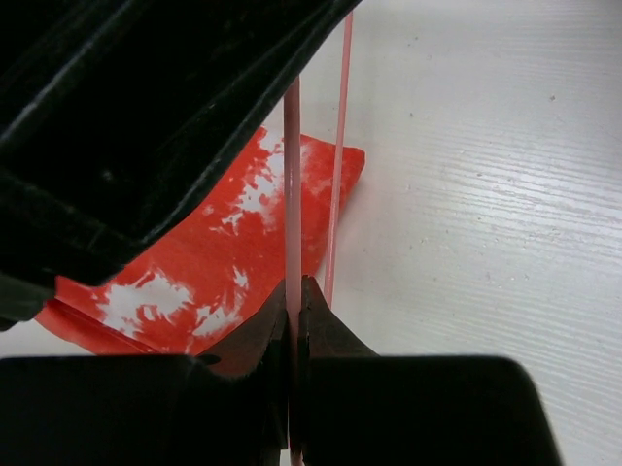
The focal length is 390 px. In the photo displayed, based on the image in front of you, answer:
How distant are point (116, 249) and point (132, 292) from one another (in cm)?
26.6

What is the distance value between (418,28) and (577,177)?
0.152 meters

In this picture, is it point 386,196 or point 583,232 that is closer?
point 583,232

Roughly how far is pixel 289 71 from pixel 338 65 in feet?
0.828

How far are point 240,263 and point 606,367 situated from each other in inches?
8.81

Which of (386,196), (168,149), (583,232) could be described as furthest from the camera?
(386,196)

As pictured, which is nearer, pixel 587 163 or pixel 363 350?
pixel 363 350

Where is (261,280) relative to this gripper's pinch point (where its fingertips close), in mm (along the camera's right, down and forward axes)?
(-28, 10, 104)

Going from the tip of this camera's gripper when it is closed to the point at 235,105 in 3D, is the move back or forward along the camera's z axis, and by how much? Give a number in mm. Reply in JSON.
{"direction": "back", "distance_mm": 81}

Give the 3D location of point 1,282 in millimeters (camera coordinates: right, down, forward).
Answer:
(-45, 7, 55)

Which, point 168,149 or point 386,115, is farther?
point 386,115

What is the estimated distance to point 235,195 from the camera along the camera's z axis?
0.268 metres

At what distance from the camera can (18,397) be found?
0.032 m

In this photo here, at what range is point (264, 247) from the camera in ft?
0.814

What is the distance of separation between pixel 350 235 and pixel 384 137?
75mm

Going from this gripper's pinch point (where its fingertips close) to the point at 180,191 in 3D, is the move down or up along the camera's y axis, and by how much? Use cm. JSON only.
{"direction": "up", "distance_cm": 2.7}

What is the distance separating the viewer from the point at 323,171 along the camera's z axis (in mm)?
242

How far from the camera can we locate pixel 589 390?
0.692 ft

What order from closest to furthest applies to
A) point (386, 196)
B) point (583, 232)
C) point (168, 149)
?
point (168, 149) < point (583, 232) < point (386, 196)

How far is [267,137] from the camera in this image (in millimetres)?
268

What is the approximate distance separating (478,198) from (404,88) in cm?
9.6

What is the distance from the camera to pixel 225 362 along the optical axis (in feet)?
0.235

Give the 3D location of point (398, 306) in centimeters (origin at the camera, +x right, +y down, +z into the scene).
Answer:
(5.7, 4.7, 25.4)

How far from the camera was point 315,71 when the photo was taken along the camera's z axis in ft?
0.999

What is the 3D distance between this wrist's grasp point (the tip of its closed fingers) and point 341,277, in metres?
0.125

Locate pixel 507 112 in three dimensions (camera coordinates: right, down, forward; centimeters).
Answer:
(12.7, -8.1, 24.9)

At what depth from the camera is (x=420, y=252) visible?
0.254 meters
